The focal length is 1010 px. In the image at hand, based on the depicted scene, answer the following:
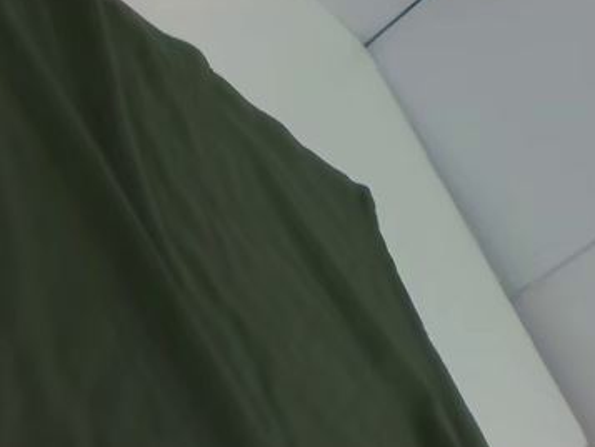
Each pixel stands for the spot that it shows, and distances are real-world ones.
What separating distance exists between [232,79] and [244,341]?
0.968 ft

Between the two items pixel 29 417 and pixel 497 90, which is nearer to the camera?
pixel 29 417

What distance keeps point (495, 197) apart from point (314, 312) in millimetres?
602

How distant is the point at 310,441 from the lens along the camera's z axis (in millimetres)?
433

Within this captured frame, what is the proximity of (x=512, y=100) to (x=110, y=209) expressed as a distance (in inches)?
30.93

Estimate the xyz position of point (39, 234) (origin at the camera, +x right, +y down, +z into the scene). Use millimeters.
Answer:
(-92, 4, 364)

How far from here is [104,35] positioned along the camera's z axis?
50.9 centimetres

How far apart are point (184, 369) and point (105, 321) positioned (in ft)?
0.12

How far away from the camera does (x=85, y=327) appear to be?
1.144ft

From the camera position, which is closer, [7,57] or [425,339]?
[7,57]

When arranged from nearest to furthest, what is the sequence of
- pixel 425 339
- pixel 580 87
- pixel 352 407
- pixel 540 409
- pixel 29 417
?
pixel 29 417 → pixel 352 407 → pixel 425 339 → pixel 540 409 → pixel 580 87

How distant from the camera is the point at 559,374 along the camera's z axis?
0.99 m

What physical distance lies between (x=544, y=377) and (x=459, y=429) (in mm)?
342

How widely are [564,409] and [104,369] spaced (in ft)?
2.11

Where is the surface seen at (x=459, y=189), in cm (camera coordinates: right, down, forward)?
(17.9, -3.8, 112.6)

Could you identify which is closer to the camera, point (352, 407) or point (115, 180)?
point (115, 180)

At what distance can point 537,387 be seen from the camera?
86.9cm

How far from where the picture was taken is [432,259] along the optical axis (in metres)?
0.85

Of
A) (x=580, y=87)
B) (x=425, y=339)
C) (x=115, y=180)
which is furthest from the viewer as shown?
(x=580, y=87)

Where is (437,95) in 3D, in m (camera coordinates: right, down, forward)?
(0.162, -0.148, 1.182)

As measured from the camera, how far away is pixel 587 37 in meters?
1.09

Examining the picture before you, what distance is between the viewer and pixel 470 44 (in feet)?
3.86

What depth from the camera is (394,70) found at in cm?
122.5
